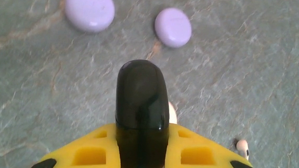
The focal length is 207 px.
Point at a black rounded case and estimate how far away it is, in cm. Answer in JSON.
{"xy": [142, 115], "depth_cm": 7.0}
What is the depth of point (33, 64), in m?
0.179
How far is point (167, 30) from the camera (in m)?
0.239
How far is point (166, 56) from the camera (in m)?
0.252
